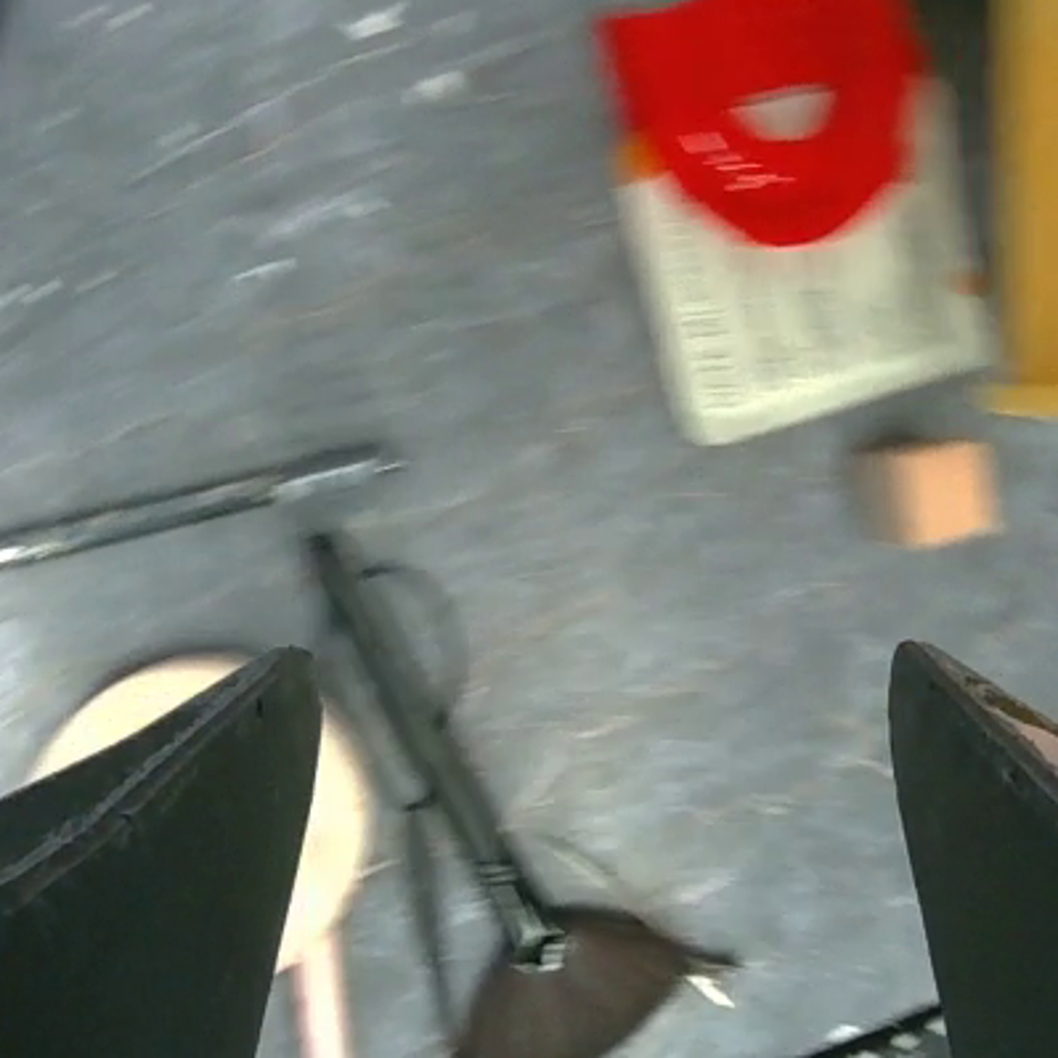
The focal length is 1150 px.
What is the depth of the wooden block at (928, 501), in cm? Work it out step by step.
Physical size ≈ 3.1 cm
Edges: (924, 444), (932, 544)
Apparent size = √((932 − 924)² + (544 − 444)²) = 100 px
Depth = focal length × physical size ÷ apparent size = 1150 × 3.1 ÷ 100 = 35.6 cm
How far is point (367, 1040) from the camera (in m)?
0.343
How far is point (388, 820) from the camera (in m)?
0.340
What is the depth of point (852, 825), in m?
0.390
